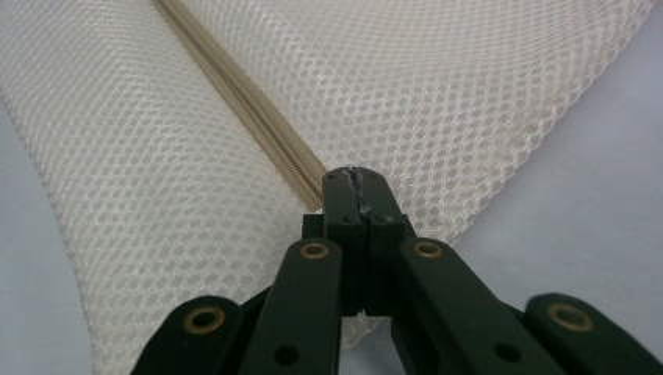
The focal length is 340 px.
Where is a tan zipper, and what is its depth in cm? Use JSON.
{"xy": [296, 161], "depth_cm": 11.4}
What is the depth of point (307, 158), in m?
0.114
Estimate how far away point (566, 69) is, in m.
0.116
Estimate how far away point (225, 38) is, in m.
0.158
